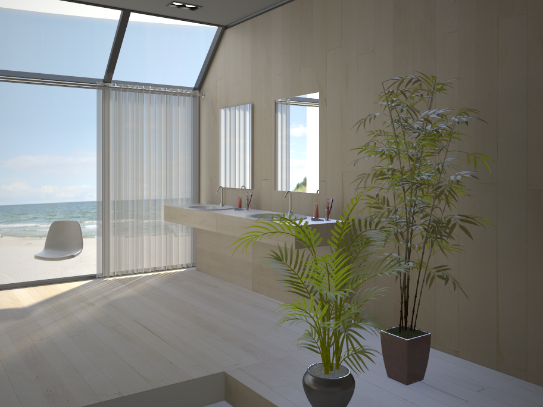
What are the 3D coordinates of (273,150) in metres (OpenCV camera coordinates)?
(0.02, -0.51, 5.03)

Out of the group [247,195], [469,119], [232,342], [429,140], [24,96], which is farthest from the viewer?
[24,96]

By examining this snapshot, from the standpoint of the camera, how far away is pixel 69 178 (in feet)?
49.3

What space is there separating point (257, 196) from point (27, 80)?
99.7 inches

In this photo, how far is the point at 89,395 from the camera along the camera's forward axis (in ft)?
9.34

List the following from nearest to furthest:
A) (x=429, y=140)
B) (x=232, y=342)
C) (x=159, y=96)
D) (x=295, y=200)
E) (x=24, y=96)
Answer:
(x=429, y=140) < (x=232, y=342) < (x=295, y=200) < (x=159, y=96) < (x=24, y=96)

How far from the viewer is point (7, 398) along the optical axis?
2805 millimetres

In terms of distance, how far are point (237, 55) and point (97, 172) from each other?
1.94m

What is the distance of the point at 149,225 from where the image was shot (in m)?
5.88

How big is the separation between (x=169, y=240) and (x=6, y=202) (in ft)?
33.9

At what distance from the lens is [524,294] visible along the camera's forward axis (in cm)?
306

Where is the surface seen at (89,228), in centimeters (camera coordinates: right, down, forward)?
(-532, 71, 1535)

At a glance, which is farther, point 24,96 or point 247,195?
point 24,96

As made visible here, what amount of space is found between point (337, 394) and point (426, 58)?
224 cm

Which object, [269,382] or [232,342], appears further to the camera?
[232,342]

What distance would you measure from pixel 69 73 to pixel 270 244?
40.0 feet

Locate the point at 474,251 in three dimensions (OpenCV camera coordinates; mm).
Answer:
(1253, 297, 3313)

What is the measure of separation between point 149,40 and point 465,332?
14.3 m

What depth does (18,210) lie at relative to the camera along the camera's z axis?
14.5 meters

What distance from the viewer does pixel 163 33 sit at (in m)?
15.6

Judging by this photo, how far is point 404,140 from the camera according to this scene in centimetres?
282

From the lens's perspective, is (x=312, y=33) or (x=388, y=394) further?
(x=312, y=33)

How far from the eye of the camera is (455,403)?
2.80 meters
